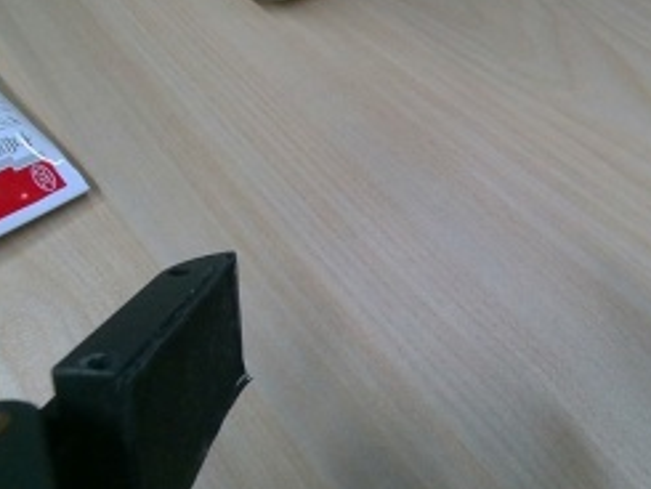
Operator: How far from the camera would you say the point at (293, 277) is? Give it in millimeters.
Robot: 146 millimeters or so.
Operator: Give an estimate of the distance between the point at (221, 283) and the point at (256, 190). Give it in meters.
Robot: That's roughly 0.075 meters.
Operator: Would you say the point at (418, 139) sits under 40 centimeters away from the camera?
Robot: Yep
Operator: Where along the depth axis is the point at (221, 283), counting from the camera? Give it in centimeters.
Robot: Close to 9.0 centimeters.
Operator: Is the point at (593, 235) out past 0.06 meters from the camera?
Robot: Yep
